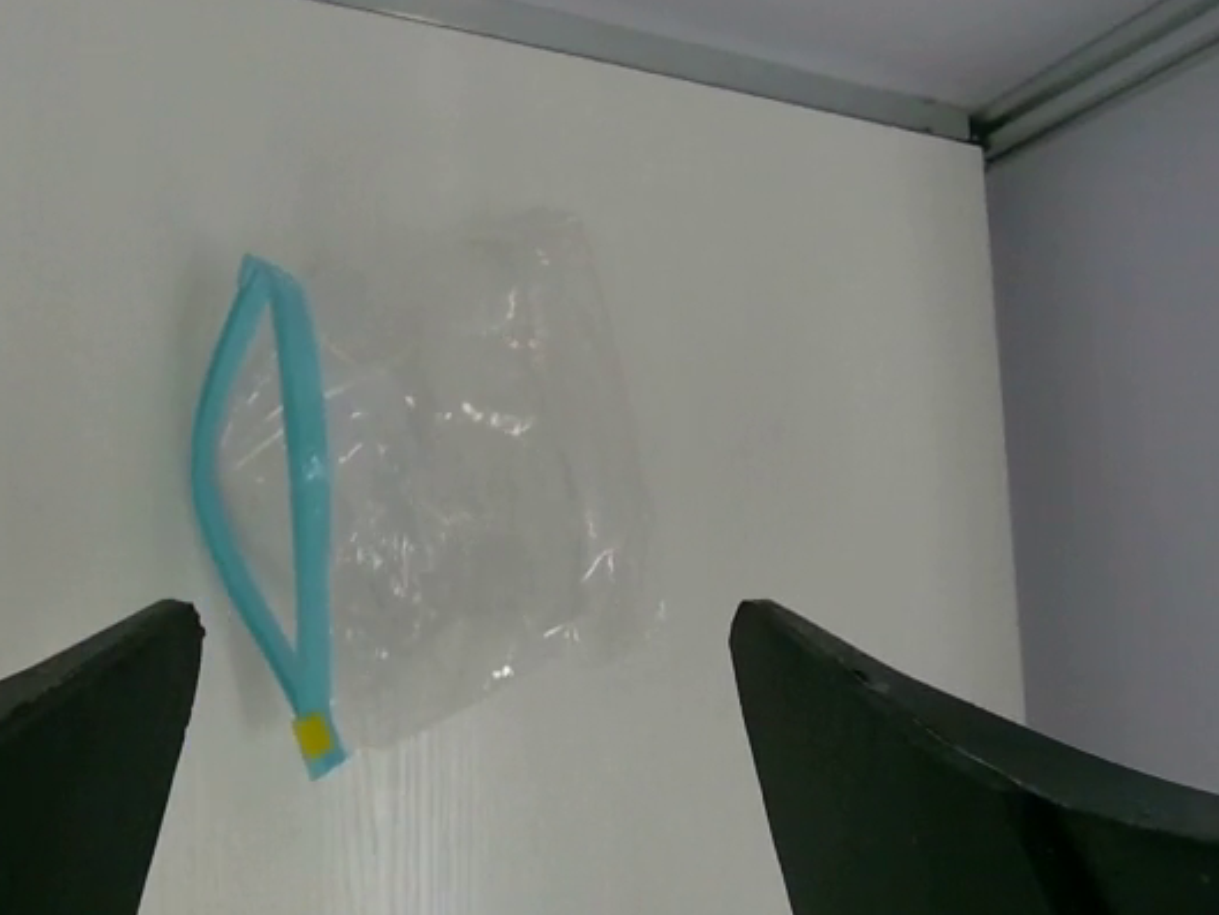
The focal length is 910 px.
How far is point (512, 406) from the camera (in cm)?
43.5
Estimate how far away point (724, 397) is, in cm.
47.9
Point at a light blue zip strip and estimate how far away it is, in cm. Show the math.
Pixel: (305, 669)
Edge pixels: (198, 521), (329, 514)
Apparent size = √((329 - 198)² + (521 - 514)²) = 131 px
Physical size ≈ 5.4 cm
Depth = focal length × physical size / apparent size = 910 × 5.4 / 131 = 37.5 cm
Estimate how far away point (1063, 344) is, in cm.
54.2
